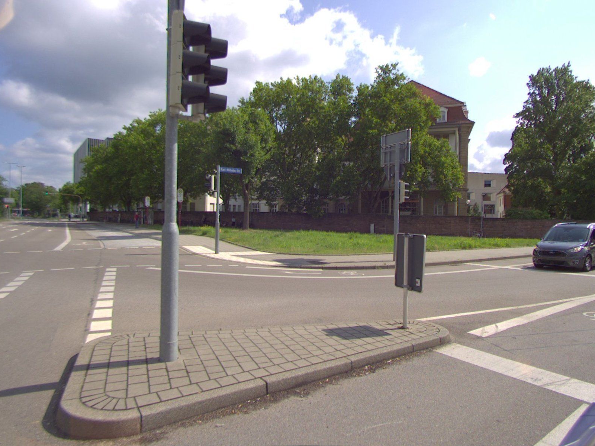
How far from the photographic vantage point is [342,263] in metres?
13.4

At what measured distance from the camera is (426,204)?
53.9 metres

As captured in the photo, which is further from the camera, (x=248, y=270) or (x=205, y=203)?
(x=205, y=203)

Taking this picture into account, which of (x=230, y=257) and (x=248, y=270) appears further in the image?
(x=230, y=257)

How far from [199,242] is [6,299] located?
12185 mm

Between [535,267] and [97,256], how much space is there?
16228 millimetres

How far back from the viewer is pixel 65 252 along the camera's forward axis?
14244 millimetres

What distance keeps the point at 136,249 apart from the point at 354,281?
10123mm

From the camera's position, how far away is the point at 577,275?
11.8 meters

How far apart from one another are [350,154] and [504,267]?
28.3m

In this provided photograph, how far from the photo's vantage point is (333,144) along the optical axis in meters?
42.7

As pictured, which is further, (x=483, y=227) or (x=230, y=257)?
(x=483, y=227)

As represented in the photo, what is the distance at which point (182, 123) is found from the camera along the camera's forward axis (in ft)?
11.7

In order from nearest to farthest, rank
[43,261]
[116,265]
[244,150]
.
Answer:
[116,265] < [43,261] < [244,150]

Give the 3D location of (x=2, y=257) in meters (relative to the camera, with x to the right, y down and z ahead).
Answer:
(-10.17, 1.13, 13.07)

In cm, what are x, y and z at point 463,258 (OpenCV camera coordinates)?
(729, 149, 1603)

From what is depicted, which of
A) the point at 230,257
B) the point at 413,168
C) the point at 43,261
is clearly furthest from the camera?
the point at 413,168

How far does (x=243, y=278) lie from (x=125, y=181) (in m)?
59.1

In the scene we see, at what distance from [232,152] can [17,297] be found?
23271mm

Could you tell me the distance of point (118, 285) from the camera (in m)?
8.04

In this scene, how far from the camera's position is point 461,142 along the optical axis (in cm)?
5218

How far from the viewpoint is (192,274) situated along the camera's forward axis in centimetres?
1003

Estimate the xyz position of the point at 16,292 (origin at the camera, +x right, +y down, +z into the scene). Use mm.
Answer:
(-5404, 1288, 7296)
